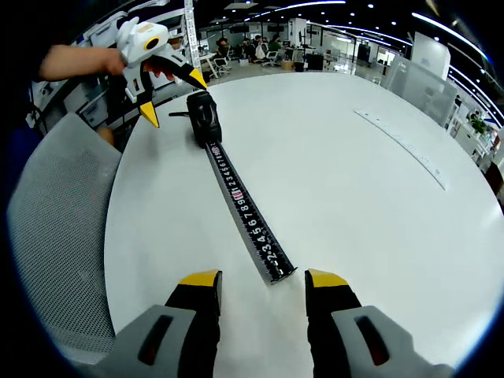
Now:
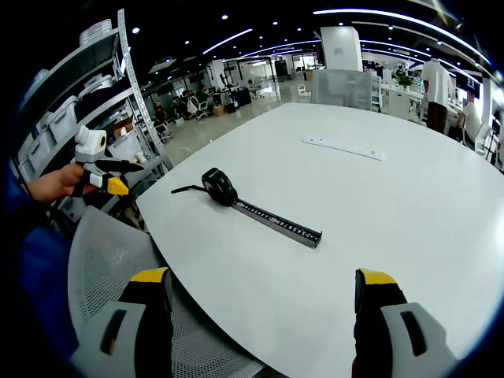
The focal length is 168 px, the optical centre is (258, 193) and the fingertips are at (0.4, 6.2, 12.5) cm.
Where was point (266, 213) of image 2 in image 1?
[236, 178]
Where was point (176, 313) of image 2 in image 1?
[89, 245]
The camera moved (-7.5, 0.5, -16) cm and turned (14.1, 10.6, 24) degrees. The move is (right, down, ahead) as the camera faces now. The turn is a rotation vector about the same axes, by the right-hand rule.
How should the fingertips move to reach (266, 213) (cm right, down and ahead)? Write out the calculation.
Match in image 1: (236, 178)
Lens distortion: small
Corrected for the turn = (236, 178) rotated by (-14.1, -10.6, -24) degrees = (208, 236)
Shift in x = 208 - 266 = -58 px
Pixels from centre = 208 - 258 = -50 px
Depth = (focal length * move right - pixels from centre * move ahead) / shift = (168 * (-7.5) - (-50) * (-16)) / (-58) = (-1260 - 800) / (-58) = -2060 / (-58) = 35.5 cm
Right of the camera = (x - centre x) * depth / focal length = (266 - 258) * 35.5 / 168 = 1.7 cm
Down from the camera = (y - centre y) * depth / focal length = (213 - 193) * 35.5 / 168 = 4.2 cm
Offset = (right, down, depth) - fingertips = (1.7, 4.2, 35.5) - (0.4, 6.2, 12.5) = (1.3, -2.0, 23.0) cm
Would the fingertips close on that exact spot? no
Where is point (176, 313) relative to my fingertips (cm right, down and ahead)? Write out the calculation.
Match in image 1: (89, 245)
Lens distortion: too large to triangulate
Depth by eye ~ 21.7 cm
Right of the camera ~ -14.8 cm
Down from the camera ~ 21.6 cm
Offset = (right, down, depth) - fingertips = (-14.8, 21.6, 21.7) - (0.4, 6.2, 12.5) = (-15.2, 15.4, 9.2) cm
Would the fingertips close on that exact spot? no
